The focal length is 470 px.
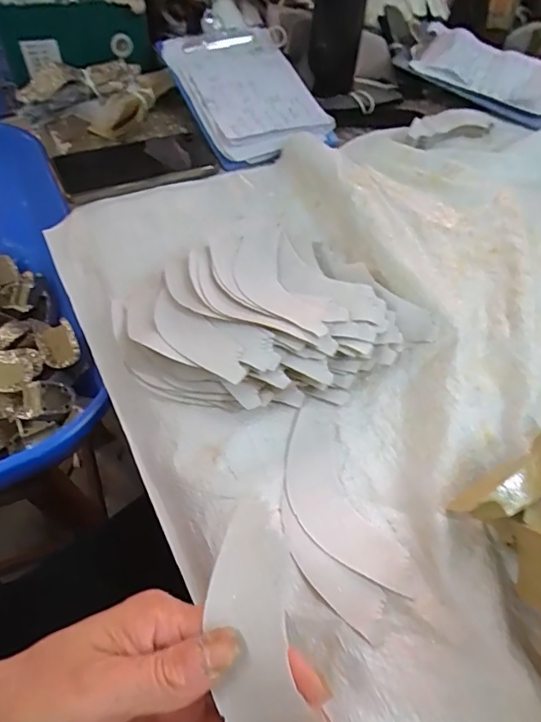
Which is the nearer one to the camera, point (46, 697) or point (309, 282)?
point (46, 697)

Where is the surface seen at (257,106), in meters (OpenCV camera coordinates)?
(-0.015, -0.313, 0.586)

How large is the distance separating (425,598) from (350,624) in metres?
0.045

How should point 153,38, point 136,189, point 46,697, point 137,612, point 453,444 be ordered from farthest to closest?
point 153,38, point 136,189, point 453,444, point 137,612, point 46,697

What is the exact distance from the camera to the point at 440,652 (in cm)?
24.5

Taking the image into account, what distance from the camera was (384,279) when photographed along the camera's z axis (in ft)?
1.319

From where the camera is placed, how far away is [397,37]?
688 millimetres

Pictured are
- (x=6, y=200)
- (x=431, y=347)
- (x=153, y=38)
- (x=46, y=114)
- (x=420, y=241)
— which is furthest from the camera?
(x=6, y=200)

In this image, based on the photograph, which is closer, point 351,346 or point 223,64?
point 351,346

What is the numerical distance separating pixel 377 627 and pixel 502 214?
1.304ft

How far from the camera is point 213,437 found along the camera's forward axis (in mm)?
327

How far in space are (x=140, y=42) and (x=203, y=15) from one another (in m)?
0.090

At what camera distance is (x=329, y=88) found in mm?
633

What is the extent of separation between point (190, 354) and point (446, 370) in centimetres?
18.4

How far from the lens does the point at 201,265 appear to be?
0.370m

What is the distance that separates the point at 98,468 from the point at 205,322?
0.840 metres

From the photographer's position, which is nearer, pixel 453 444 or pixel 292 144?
pixel 453 444

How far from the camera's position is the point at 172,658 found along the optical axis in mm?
172

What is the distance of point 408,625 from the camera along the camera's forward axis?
0.253 m

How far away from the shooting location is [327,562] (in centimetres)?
27.4

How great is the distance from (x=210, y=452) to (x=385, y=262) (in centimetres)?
22.1

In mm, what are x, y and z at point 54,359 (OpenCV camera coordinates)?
(-249, -2, 547)

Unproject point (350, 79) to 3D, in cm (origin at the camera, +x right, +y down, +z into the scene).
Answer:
(11.0, -38.7, 65.3)
